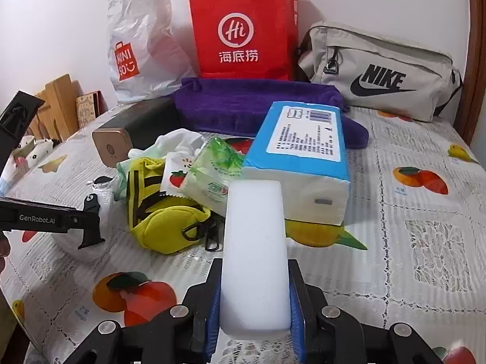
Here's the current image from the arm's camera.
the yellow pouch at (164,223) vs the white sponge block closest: the white sponge block
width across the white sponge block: 2.7 cm
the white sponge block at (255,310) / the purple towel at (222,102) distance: 45.8 cm
